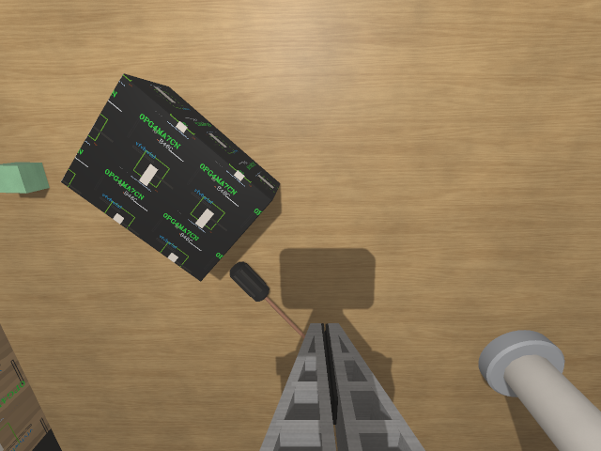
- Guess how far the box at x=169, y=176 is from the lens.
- 208 mm.
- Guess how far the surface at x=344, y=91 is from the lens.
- 246 mm.
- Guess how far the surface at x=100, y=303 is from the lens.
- 331 mm.
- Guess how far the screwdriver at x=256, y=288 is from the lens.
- 294 mm.
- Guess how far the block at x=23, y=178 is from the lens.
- 256 mm.
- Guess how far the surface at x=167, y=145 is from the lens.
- 201 mm.
